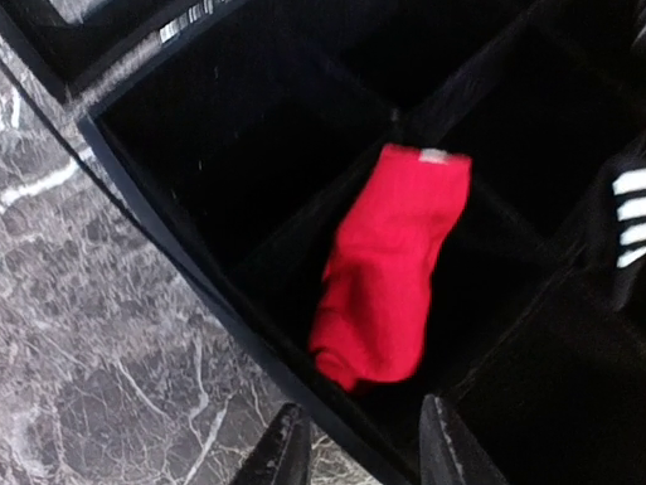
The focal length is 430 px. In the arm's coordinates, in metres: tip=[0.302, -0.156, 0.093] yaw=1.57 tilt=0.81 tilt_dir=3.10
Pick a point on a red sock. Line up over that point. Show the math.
Red sock: at (368, 334)
Where the gripper would land: (363, 413)
Offset right in the picture ≈ 0.003 m
Offset up in the picture ≈ 0.024 m
Picture right, in the arm's axes = (cos(yaw), sin(yaw)) = (cos(1.57), sin(1.57)) = (0.001, 1.000)
Picture up, in the arm's axes = (-sin(yaw), cos(yaw)) = (-1.000, 0.001)
Move = offset right × picture right + offset up × picture up = 0.003 × (0.001, 1.000) + 0.024 × (-1.000, 0.001) = (-0.024, 0.003) m
New position = tip + move = (0.302, -0.156) + (-0.024, 0.003) = (0.278, -0.153) m
Length of the move = √((-0.024)² + 0.003²) = 0.024 m
Lined up to begin with (within 0.02 m)? 0.024 ≥ 0.02, so no
